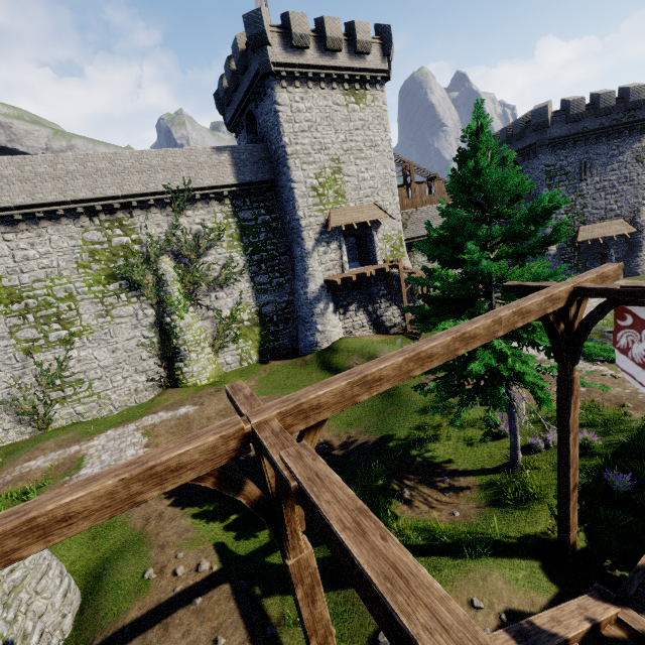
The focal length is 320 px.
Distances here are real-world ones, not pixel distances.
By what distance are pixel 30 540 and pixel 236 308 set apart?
76.0 feet

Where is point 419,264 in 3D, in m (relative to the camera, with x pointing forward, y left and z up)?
(32.41, -9.77, 5.82)

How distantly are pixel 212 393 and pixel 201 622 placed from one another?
48.3ft

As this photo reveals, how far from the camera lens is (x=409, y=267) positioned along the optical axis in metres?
26.8

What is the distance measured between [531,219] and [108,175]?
903 inches

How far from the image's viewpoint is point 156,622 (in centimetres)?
823

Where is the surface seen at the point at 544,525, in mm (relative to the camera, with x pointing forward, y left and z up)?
(8328, -5739, -5244)

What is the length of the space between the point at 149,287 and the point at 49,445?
10.8m

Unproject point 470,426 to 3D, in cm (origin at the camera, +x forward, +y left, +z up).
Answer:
(1351, -618, -437)

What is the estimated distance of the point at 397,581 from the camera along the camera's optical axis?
156 centimetres

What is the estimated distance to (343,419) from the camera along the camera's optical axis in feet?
56.3

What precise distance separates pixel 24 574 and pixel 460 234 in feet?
47.3

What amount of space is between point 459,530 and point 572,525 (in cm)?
248

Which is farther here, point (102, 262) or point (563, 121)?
point (563, 121)

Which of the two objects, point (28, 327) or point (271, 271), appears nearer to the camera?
point (28, 327)

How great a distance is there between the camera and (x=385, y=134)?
26109 millimetres

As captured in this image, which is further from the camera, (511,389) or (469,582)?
(511,389)

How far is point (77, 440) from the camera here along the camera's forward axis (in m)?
18.2

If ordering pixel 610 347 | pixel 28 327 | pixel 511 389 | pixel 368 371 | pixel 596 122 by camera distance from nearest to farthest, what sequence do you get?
pixel 368 371
pixel 610 347
pixel 511 389
pixel 28 327
pixel 596 122

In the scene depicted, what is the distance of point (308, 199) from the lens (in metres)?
23.8

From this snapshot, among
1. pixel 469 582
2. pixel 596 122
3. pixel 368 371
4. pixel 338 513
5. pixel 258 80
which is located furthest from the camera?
pixel 596 122

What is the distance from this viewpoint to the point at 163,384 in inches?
929

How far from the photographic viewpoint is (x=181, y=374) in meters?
23.0
